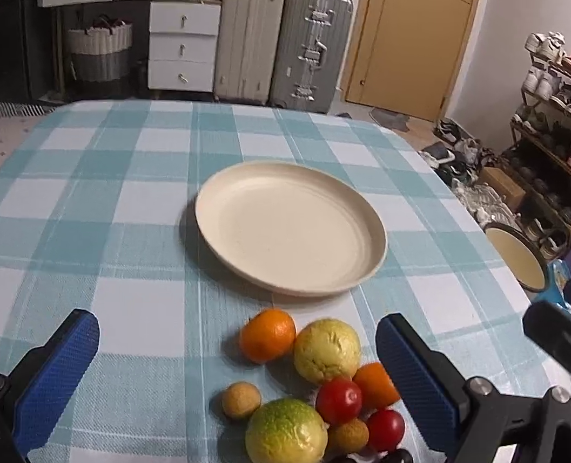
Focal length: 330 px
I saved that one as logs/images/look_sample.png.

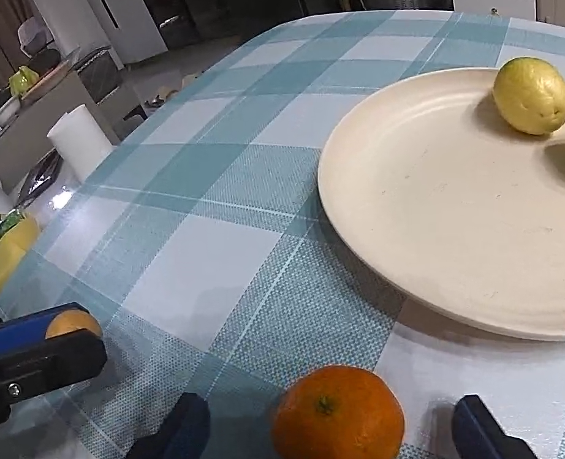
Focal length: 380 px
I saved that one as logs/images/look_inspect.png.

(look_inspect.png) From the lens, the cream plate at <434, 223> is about 6.2 inches away.
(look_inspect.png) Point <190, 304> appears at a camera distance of 7.1 inches.
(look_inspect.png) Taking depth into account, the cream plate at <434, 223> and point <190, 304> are 4.8 inches apart.
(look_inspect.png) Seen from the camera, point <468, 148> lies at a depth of 7.3 inches.
